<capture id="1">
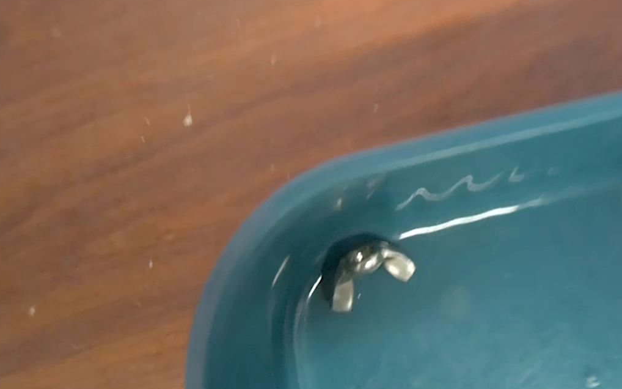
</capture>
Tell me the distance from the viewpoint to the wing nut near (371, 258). 6.1 inches.
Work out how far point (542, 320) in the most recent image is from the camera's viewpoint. 5.7 inches.
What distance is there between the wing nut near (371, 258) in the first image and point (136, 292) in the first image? 3.7 inches.
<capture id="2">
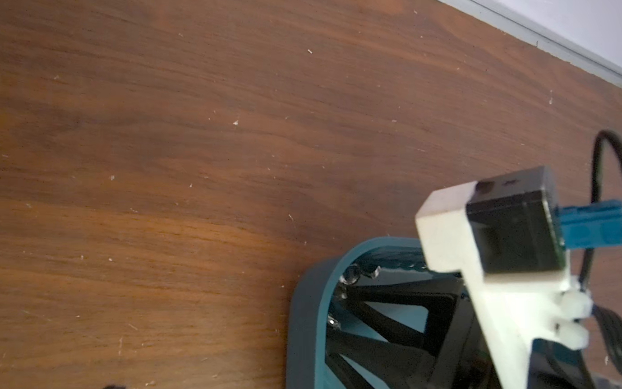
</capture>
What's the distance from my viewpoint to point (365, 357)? 6.8 inches.
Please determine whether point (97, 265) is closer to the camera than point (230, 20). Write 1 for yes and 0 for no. 1
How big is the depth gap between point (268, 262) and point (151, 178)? 1.1 inches.
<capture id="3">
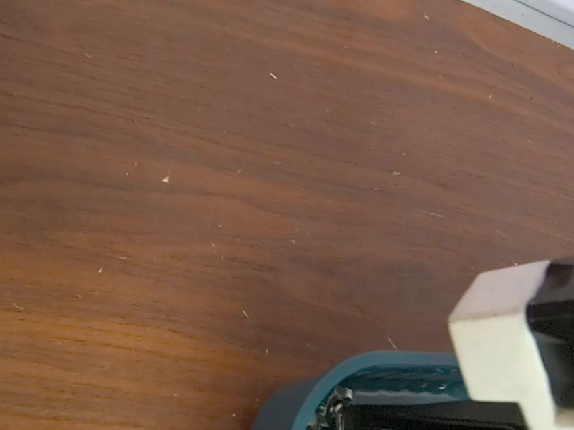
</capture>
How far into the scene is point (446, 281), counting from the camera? 12.5 inches.
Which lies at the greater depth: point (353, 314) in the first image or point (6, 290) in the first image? Point (6, 290) in the first image.
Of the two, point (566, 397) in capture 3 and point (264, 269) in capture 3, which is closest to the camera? Point (566, 397) in capture 3.
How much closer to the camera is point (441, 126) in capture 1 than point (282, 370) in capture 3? 2.9 inches.
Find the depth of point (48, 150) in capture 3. 8.3 inches.
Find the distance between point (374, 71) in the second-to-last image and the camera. 12.1 inches.
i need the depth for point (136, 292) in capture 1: 6.9 inches.
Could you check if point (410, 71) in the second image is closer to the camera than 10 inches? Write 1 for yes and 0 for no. 0
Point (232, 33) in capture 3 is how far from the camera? 11.2 inches.
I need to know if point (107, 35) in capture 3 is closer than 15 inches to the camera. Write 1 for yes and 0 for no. 1
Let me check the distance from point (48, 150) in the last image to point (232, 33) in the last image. 5.1 inches.
